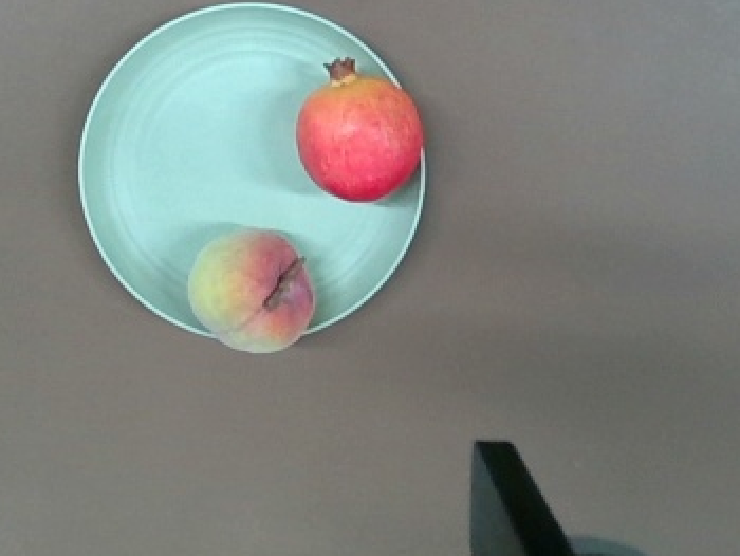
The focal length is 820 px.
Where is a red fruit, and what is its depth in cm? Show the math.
Position in the image: (360, 134)
Endpoints: (306, 103), (413, 170)
Span in the image = sqrt((413 - 306)^2 + (170 - 103)^2) = 126 px
True span ≈ 7.6 cm
Distance = focal length * true span / span in the image = 820 * 7.6 / 126 = 49.5 cm
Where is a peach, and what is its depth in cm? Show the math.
Position in the image: (252, 294)
Endpoints: (189, 290), (311, 290)
Span in the image = 311 - 189 = 122 px
True span ≈ 7.9 cm
Distance = focal length * true span / span in the image = 820 * 7.9 / 122 = 53.1 cm
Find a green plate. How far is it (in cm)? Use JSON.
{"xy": [191, 123], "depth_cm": 54.9}
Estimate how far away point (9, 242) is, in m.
0.571
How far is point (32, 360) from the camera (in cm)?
58.5
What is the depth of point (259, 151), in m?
0.551
